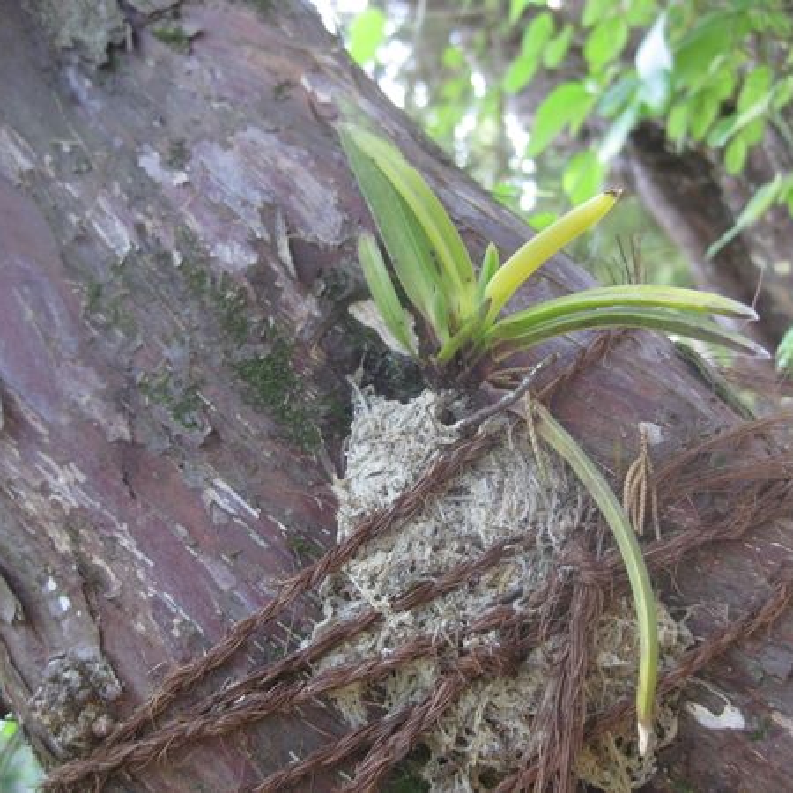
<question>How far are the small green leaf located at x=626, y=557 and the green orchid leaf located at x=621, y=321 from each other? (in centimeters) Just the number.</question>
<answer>6</answer>
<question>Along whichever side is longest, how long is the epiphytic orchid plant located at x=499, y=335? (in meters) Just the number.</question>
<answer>0.18</answer>
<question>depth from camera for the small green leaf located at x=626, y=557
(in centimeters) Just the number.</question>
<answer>42</answer>
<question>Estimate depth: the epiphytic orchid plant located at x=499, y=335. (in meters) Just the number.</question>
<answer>0.45</answer>
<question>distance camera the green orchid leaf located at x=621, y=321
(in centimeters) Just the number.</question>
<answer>45</answer>
